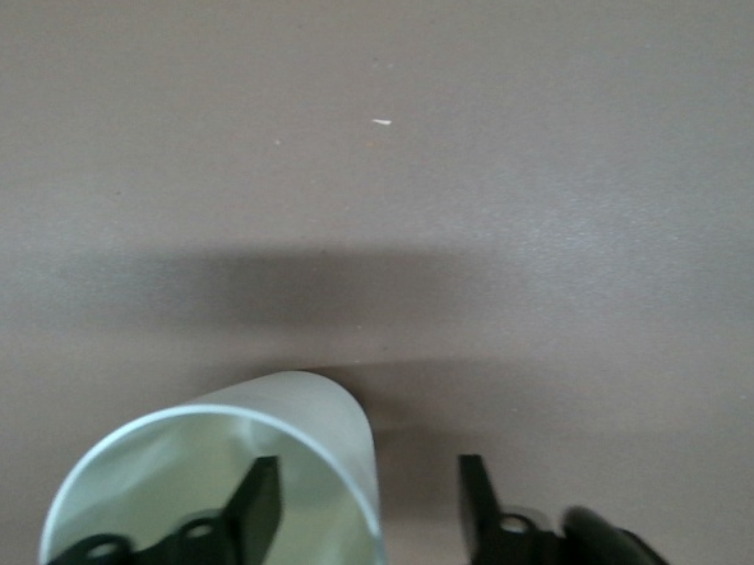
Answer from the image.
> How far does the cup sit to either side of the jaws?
left 0.060 metres
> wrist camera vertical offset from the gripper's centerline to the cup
up 0.008 metres
